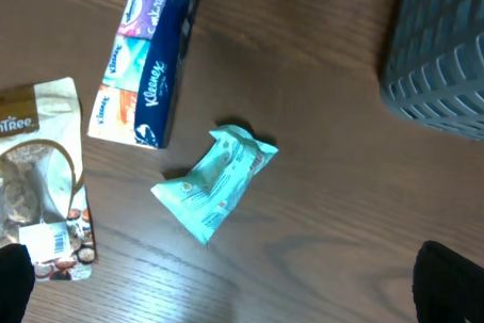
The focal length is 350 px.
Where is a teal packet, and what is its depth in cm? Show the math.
Position in the image: (214, 181)
Edges: (176, 218), (256, 138)
Span in pixels = sqrt((256 - 176)^2 + (218 - 138)^2) = 113 px
True span: about 11.7 cm
Distance from the camera = focal length * true span / span in pixels = 350 * 11.7 / 113 = 36.2 cm
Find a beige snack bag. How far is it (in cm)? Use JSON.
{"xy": [27, 184], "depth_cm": 37.2}
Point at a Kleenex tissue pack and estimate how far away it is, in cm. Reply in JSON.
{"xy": [150, 57], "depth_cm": 33.9}
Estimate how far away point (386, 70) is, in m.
0.367
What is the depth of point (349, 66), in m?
0.391
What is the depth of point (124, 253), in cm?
39.1
